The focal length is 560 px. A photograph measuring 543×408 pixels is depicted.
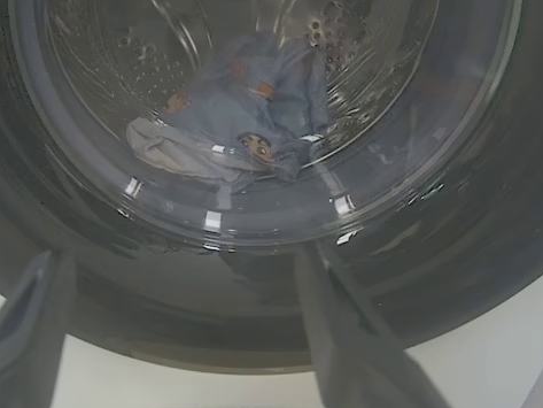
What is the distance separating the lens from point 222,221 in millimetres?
418

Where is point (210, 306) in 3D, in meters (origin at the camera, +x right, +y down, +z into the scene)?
(-0.042, 0.073, 0.395)

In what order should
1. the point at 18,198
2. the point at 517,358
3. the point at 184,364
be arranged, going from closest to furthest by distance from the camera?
the point at 18,198 < the point at 184,364 < the point at 517,358

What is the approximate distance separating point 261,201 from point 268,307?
3.44 inches

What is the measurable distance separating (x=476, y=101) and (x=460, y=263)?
108 mm

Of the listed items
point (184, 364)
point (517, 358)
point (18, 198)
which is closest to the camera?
point (18, 198)

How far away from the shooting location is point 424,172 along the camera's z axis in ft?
1.310

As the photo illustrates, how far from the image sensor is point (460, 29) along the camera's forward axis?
0.362 meters

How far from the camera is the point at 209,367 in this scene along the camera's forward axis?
0.415 meters

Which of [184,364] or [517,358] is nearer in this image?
[184,364]

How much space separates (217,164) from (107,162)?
101 millimetres

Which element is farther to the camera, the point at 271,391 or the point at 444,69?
the point at 271,391

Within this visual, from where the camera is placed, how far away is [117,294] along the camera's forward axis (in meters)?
0.379

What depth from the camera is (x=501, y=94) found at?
356 mm

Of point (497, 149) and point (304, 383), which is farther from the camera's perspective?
point (304, 383)

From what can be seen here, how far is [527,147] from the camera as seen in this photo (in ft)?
1.178

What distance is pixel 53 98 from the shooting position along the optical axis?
1.176ft

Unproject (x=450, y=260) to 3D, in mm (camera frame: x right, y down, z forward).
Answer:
(120, 38, 393)

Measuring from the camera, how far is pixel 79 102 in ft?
1.255

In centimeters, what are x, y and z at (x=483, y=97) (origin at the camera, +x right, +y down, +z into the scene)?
(13.1, -6.6, 36.3)

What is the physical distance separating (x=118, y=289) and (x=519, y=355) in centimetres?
35.5

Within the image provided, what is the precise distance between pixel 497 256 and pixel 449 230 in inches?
1.40
